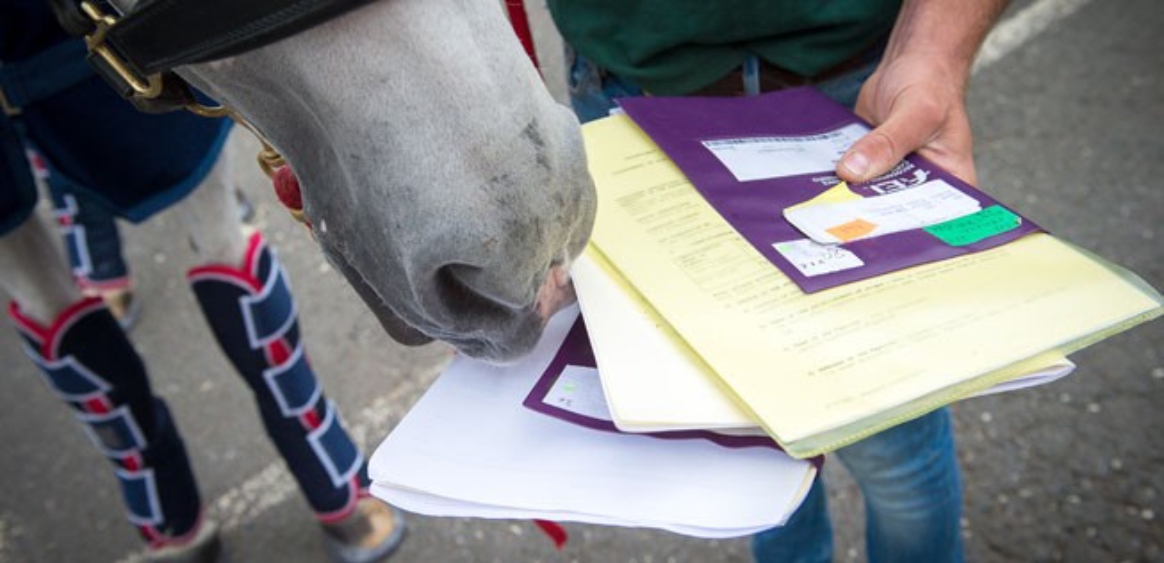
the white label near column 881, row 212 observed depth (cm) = 68.9
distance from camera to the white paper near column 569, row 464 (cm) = 63.0
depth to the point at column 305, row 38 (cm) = 54.6
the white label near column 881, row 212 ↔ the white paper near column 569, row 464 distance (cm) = 20.9
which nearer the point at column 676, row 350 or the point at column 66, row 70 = point at column 676, row 350
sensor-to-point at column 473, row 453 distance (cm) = 63.8
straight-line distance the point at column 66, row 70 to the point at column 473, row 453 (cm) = 48.6
